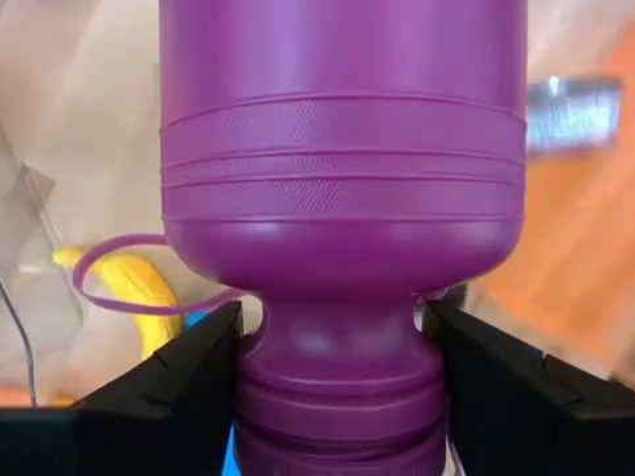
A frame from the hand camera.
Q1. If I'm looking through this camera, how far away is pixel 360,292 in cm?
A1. 7.7

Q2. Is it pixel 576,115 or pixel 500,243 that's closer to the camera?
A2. pixel 500,243

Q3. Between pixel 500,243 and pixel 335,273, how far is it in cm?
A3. 3.3

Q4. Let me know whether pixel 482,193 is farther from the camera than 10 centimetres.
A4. Nope.

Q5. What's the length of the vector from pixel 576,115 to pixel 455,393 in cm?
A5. 23.1

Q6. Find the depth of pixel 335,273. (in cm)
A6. 7.4

